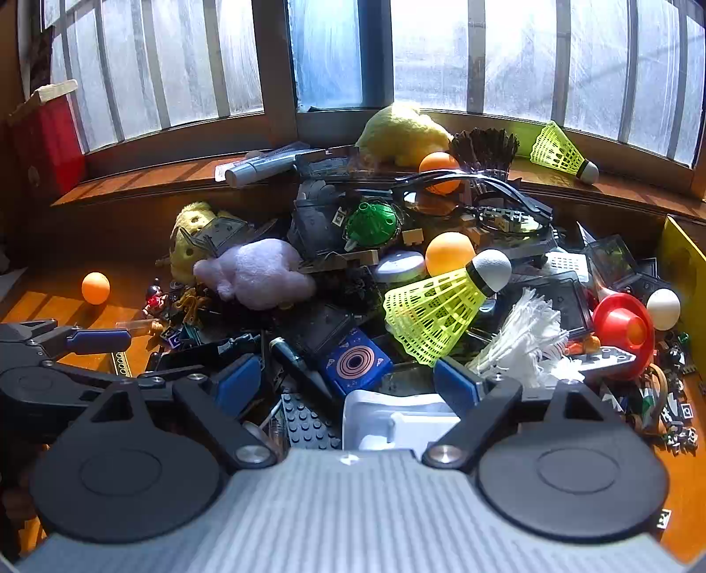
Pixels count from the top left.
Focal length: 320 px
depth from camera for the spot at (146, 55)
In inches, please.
14.3in

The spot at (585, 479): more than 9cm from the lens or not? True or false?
false

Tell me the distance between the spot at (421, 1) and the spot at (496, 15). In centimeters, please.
9.1cm

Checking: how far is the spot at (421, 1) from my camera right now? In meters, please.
0.274m

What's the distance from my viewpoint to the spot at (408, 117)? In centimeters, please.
31.6cm

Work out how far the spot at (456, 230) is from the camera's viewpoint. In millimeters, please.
262mm

